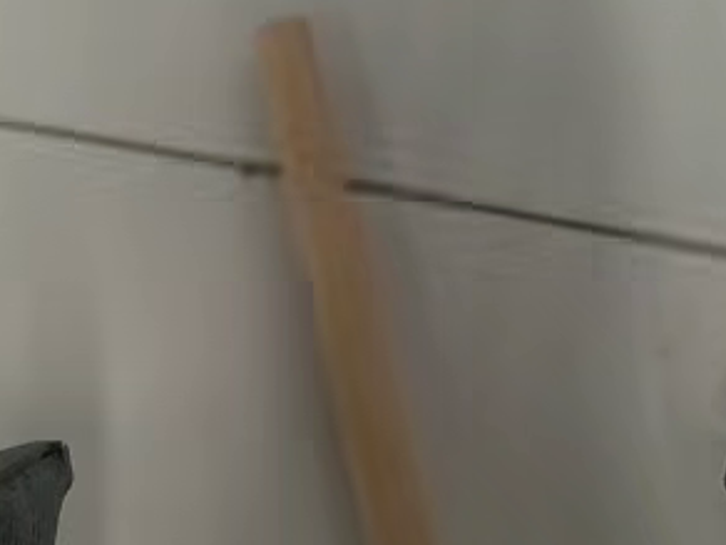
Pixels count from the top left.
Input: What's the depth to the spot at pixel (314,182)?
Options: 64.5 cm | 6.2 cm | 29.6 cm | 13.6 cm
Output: 13.6 cm
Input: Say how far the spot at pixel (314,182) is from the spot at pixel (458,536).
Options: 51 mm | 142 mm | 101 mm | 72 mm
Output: 51 mm
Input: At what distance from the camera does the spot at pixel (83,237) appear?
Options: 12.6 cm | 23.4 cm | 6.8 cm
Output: 12.6 cm
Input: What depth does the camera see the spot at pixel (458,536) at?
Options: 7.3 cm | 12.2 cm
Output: 12.2 cm
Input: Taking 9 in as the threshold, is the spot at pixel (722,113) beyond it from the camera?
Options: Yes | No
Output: No
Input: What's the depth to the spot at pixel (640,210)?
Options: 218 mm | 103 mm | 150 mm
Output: 150 mm
